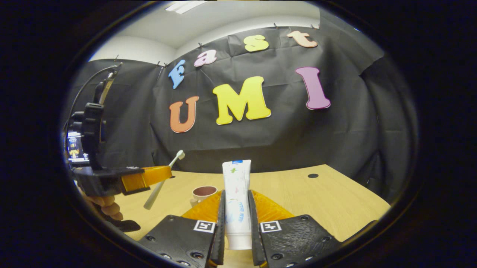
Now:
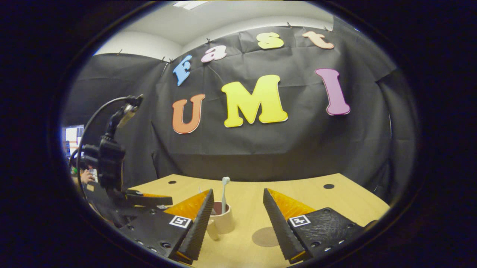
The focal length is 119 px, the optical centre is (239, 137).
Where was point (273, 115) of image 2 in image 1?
[258, 112]
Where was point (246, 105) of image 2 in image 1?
[234, 105]
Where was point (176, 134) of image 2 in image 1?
[174, 133]
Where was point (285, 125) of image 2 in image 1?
[269, 120]
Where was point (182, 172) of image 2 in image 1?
[180, 167]
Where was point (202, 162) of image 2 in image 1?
[198, 157]
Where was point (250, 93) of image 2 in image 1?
[238, 93]
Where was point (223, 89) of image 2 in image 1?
[214, 91]
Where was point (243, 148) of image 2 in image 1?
[233, 142]
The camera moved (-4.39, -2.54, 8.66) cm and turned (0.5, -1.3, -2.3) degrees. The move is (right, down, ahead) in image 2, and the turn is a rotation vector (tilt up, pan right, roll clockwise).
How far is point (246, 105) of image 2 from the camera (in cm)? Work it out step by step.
Match in image 1: (234, 105)
Lens distortion: too large to triangulate
Depth by eye ≈ 64.9 cm
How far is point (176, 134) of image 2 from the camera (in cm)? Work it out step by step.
Match in image 1: (174, 133)
Lens distortion: too large to triangulate
Depth by eye ≈ 81.8 cm
